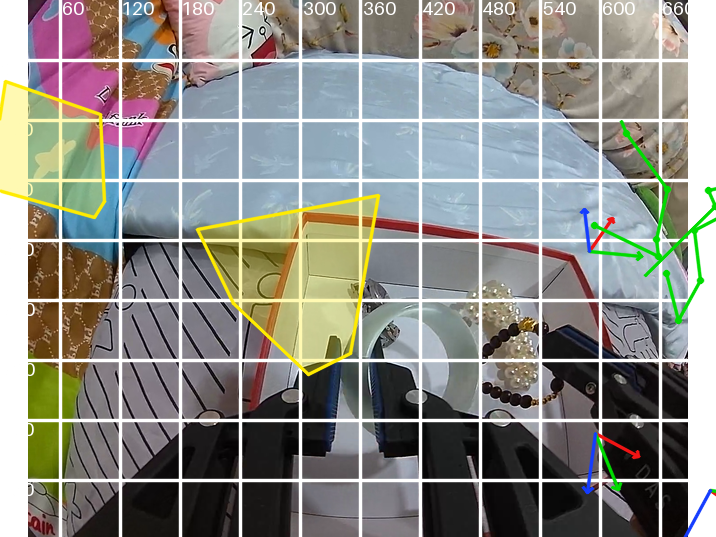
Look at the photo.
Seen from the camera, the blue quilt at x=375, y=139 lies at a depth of 31.2 cm.
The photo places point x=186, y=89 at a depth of 43.5 cm.
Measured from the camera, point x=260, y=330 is 18.2 cm away.
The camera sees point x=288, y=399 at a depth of 7.7 cm.
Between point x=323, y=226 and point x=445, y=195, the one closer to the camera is point x=323, y=226.
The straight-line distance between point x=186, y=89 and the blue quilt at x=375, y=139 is 50.0 cm.
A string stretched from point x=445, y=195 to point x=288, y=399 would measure 24.0 cm.
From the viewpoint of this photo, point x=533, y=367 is 16.8 cm away.
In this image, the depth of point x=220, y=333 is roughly 17.6 cm.
